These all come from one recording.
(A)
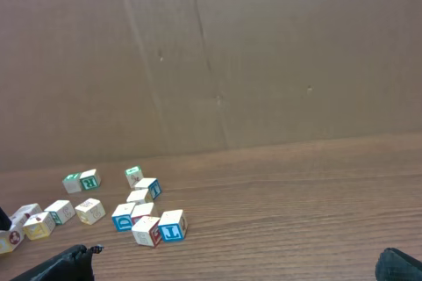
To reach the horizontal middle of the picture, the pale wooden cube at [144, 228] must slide right.
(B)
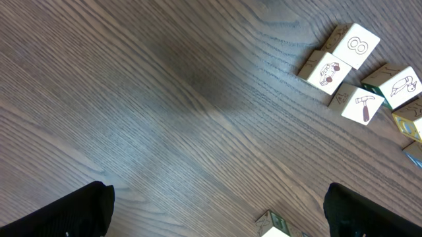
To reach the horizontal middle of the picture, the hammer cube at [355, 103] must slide left.
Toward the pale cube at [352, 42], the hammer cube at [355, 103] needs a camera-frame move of 15mm left, 52mm up and 19mm back.
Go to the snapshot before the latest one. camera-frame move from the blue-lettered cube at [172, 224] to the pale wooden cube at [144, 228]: 37mm left, 6mm down and 1mm forward
